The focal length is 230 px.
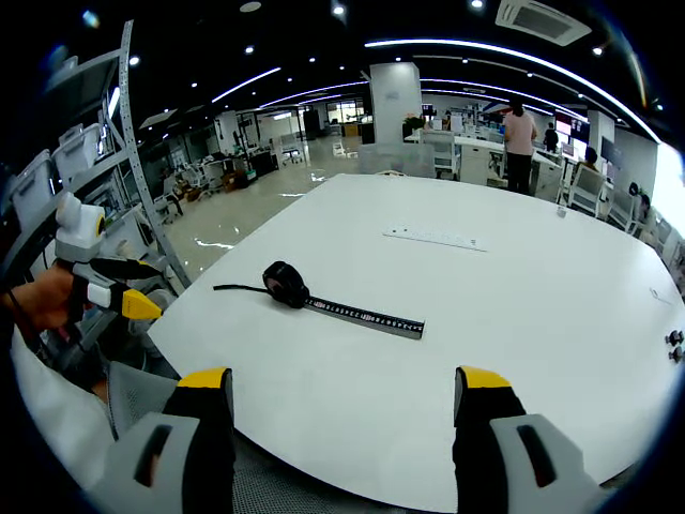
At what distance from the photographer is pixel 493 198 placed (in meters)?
0.796

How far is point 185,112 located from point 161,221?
10.487 ft

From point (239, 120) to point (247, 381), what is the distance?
6.779 metres

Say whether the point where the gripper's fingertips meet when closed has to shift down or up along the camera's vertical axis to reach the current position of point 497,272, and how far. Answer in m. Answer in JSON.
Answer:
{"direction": "up", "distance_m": 0.042}

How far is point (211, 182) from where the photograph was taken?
4.524m

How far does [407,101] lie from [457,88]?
182.5cm

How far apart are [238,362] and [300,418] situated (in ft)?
0.517

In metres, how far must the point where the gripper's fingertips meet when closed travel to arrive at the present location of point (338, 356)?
0.239

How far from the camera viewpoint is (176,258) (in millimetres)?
855

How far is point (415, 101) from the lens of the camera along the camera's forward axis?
439.2cm

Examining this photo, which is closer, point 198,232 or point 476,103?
point 198,232

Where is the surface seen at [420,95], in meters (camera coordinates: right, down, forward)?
(1.833, -4.192, 4.290)

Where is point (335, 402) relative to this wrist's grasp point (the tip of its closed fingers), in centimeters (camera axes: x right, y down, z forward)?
(-2.0, 13.6, 15.8)

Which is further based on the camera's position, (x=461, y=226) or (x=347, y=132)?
(x=347, y=132)

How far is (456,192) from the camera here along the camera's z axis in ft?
2.818

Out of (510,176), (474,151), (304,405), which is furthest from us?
(474,151)

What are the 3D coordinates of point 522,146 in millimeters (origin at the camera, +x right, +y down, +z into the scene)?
(2092, -1401, 1804)

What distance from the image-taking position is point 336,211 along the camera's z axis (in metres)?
0.793

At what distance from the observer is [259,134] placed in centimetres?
508.6

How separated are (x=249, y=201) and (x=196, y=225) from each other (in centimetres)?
101.6

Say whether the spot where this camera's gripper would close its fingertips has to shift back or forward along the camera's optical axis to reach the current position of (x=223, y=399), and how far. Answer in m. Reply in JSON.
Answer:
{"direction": "back", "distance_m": 0.051}

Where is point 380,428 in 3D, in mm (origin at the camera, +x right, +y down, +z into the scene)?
(45, 220, 243)

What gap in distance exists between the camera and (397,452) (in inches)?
8.34

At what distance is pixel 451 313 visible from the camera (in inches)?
15.15

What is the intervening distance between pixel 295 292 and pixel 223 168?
5.542 meters

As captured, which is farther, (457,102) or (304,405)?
(457,102)

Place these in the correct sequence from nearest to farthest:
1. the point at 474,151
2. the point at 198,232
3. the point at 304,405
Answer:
the point at 304,405 → the point at 474,151 → the point at 198,232
